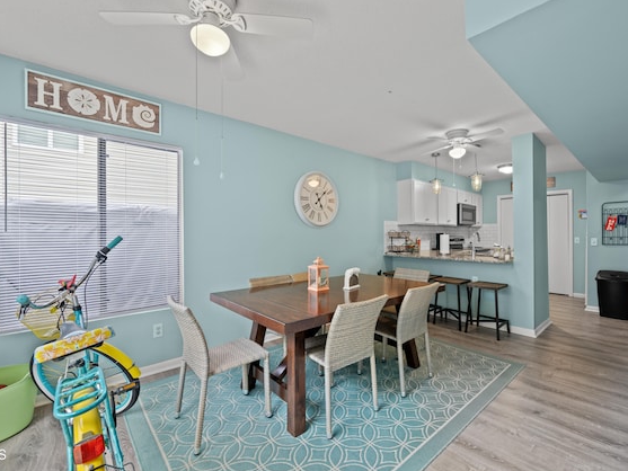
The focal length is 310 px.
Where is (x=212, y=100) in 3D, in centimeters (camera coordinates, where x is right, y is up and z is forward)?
(-91, 122, 286)

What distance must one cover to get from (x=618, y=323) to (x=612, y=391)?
2.41 m

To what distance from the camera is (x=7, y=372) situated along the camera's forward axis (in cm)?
219

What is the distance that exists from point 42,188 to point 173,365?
69.6 inches

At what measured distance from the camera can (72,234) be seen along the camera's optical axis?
248cm

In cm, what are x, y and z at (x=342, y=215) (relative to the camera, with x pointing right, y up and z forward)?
(41, 28, 434)

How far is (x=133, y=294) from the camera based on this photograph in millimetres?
2743

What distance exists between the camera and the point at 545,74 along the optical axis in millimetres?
1440

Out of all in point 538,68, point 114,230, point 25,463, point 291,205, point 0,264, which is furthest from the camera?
point 291,205

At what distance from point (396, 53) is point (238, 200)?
6.69 feet

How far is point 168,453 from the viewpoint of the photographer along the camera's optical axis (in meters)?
1.79

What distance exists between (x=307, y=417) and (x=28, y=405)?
5.85 ft

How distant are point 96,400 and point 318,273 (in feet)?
5.29

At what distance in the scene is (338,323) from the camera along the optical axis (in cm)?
184

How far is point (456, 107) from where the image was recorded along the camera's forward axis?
2.83 m

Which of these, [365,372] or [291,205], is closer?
[365,372]

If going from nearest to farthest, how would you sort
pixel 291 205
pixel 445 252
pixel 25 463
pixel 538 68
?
pixel 538 68
pixel 25 463
pixel 291 205
pixel 445 252

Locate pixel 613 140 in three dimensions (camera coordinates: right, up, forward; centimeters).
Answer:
(252, 80, 245)

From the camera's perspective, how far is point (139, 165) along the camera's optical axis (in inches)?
109

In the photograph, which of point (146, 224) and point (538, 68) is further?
point (146, 224)

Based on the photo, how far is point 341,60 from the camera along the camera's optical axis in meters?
2.13

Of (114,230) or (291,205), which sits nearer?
(114,230)

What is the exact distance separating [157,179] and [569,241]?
6.64 meters
